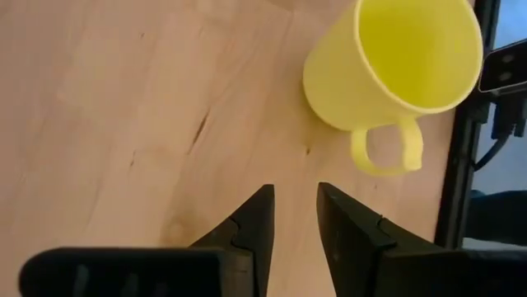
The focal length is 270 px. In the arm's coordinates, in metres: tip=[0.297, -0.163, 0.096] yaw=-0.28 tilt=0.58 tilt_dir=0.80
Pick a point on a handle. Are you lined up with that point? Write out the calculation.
Handle: at (408, 127)
Spot straight below the gripper: (240, 195)
Offset right in the image: about 0.078 m
Offset up in the image: about 0.038 m
Image right, in the arm's axes = (cos(yaw), sin(yaw)) = (cos(-0.28), sin(-0.28)) = (0.961, -0.276)
Image up, in the arm's axes = (-sin(yaw), cos(yaw)) = (0.276, 0.961)
Move = offset right * image right + offset up * image up = 0.078 * (0.961, -0.276) + 0.038 * (0.276, 0.961) = (0.085, 0.015) m
Target = tip + move = (0.297, -0.163) + (0.085, 0.015) = (0.382, -0.148) m
Length of the move = sqrt(0.085^2 + 0.015^2) = 0.086 m
Lined up (within 0.02 m)? 0.086 >= 0.02, so no
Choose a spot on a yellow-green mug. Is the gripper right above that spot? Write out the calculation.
Yellow-green mug: at (392, 67)
Spot straight below the gripper: (240, 195)
Offset right in the image: about 0.106 m
Offset up in the image: about 0.097 m
Image right, in the arm's axes = (cos(yaw), sin(yaw)) = (cos(-0.28), sin(-0.28)) = (0.961, -0.276)
Image up, in the arm's axes = (-sin(yaw), cos(yaw)) = (0.276, 0.961)
Move = offset right * image right + offset up * image up = 0.106 * (0.961, -0.276) + 0.097 * (0.276, 0.961) = (0.129, 0.064) m
Target = tip + move = (0.297, -0.163) + (0.129, 0.064) = (0.426, -0.099) m
Length of the move = sqrt(0.129^2 + 0.064^2) = 0.144 m
Lined up (within 0.02 m)? 0.144 >= 0.02, so no
